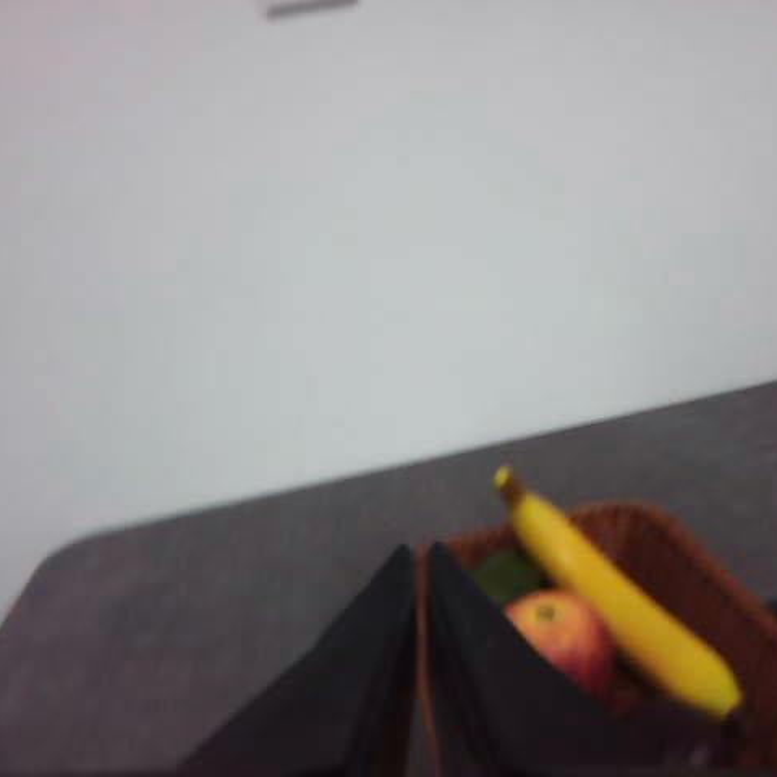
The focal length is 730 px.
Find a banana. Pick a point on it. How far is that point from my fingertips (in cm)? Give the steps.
Where the fingertips would meet: at (427, 566), depth: about 12.3 cm
Banana: at (620, 607), depth: about 43.7 cm
Forward = object depth - fingertip depth = 43.7 - 12.3 = 31.4 cm
Right of the fingertips: about 11.7 cm
Down from the fingertips: about 10.0 cm
Total distance = sqrt(forward^2 + right^2 + down^2) = sqrt(31.4^2 + 11.7^2 + 10.0^2) = 35.0 cm
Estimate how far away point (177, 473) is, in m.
0.757
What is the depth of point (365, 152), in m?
0.687
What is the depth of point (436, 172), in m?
0.706
